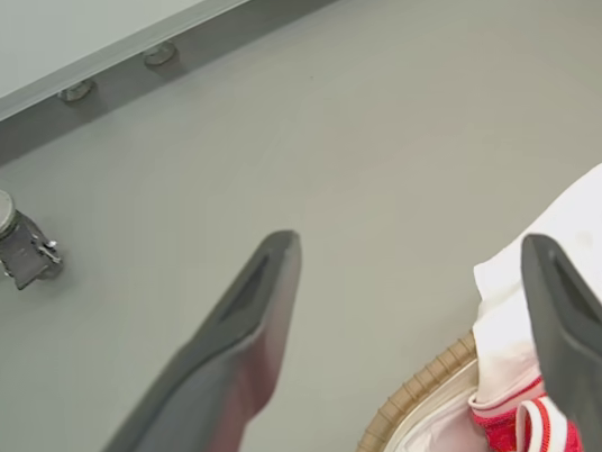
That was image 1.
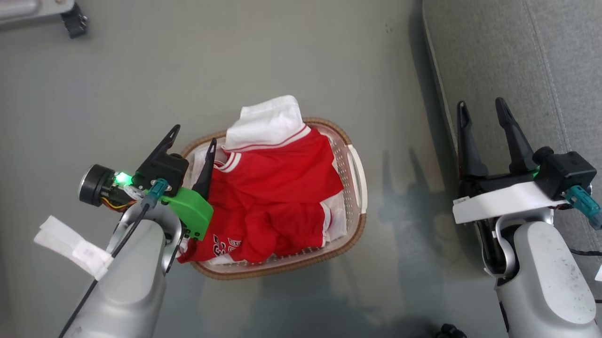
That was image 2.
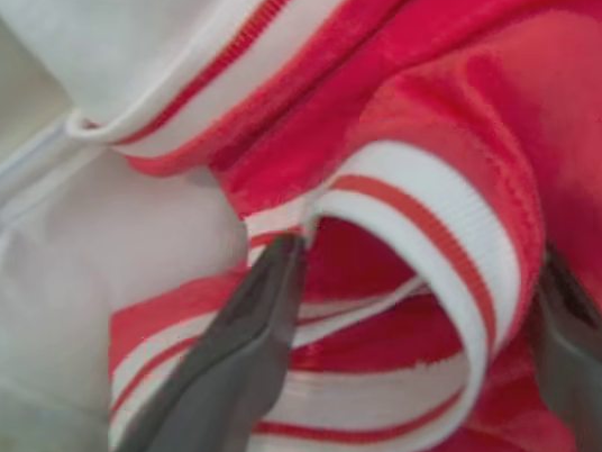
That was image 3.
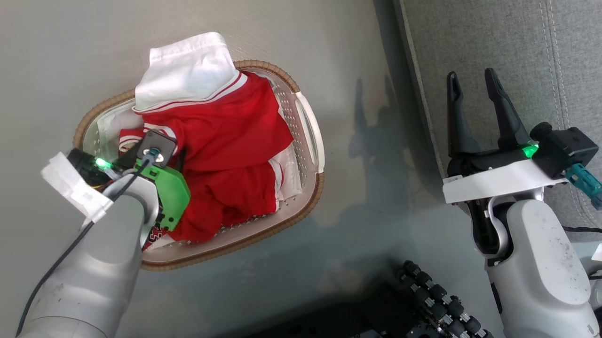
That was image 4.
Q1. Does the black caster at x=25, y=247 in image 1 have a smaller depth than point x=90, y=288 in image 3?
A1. nope

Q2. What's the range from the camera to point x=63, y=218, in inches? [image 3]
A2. 5.2 inches

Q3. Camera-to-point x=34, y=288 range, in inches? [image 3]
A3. 5.2 inches

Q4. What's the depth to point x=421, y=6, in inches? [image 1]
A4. 24.1 inches

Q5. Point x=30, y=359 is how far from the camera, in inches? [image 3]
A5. 5.3 inches

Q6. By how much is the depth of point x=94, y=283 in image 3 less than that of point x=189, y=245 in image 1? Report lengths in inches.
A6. 15.6 inches

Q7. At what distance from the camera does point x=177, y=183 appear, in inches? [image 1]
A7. 22.7 inches

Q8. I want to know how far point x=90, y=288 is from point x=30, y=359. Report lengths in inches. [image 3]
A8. 0.8 inches

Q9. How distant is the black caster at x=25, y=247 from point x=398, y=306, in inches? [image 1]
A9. 13.2 inches

